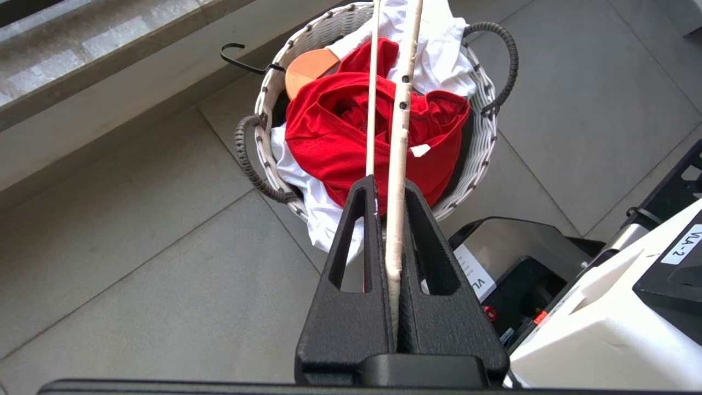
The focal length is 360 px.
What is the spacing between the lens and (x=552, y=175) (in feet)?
3.293

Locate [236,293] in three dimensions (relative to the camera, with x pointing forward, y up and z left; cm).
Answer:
(80.2, -20.8, 26.0)

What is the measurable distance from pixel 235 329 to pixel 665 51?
1.523 meters

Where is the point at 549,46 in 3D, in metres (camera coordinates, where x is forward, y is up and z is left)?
(1.066, 0.457, -0.584)

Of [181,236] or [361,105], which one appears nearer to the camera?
[361,105]

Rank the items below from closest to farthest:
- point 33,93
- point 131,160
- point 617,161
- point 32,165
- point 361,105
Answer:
1. point 361,105
2. point 33,93
3. point 32,165
4. point 131,160
5. point 617,161

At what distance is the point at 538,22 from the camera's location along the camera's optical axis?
42.13 inches

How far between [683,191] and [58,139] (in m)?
1.150

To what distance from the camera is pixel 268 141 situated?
1.740 ft

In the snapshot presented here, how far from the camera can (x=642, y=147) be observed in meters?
1.083

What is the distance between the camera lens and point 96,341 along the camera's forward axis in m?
0.738

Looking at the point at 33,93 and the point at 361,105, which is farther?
the point at 33,93

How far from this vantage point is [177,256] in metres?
0.793

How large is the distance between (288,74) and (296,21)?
0.385m

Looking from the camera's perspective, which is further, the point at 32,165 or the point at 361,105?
the point at 32,165

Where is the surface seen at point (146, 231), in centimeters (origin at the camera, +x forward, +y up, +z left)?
(78.7, -6.8, 45.6)

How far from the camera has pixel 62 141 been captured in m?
0.672

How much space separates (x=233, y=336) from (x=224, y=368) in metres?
0.070

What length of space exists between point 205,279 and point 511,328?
24.84 inches

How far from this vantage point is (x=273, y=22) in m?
0.770

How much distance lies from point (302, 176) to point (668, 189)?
651mm

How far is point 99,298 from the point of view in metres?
0.751

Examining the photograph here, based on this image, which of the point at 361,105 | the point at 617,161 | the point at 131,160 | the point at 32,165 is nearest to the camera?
the point at 361,105
